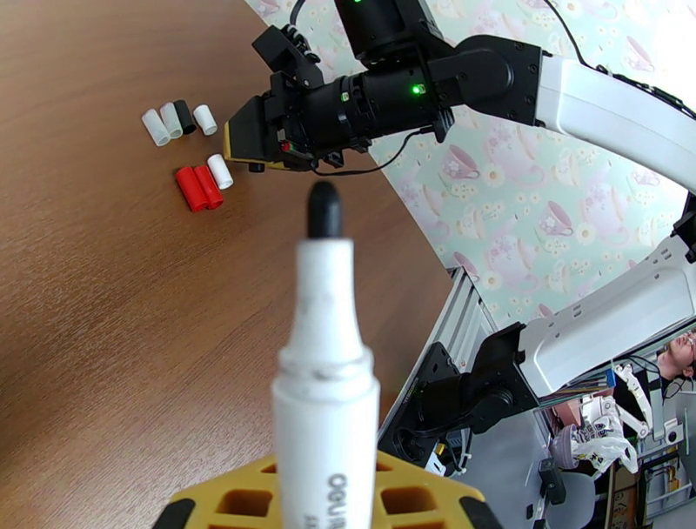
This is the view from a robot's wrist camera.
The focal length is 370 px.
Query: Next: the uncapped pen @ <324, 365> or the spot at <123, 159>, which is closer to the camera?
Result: uncapped pen @ <324, 365>
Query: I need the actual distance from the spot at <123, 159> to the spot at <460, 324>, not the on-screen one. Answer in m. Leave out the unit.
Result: 0.500
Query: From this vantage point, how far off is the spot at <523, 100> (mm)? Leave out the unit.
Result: 189
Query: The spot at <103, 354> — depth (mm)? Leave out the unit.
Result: 201
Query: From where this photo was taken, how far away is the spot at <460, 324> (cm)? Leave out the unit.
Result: 54.0
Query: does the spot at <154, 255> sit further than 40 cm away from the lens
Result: no
